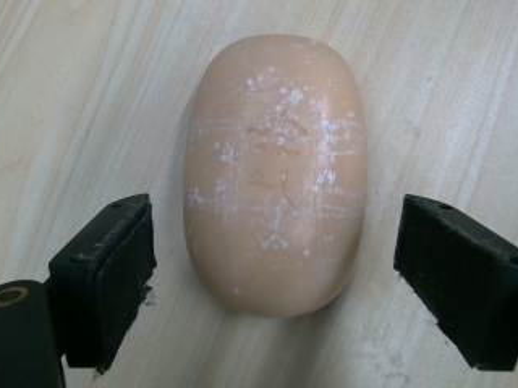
Prompt: the peach-coloured oval soap bar at [274, 173], width
Report lengths in millimetres. Tell me briefly.
Response: About 56 mm, judging by the image.

Prompt: Longest side of the peach-coloured oval soap bar at [274, 173] — how long (millimetres)? Answer in a sentence.
Response: It's 88 mm long.

Prompt: From the camera, how far is the peach-coloured oval soap bar at [274, 173] (millimetres)? Answer in a sentence.
Response: The depth is 103 mm.

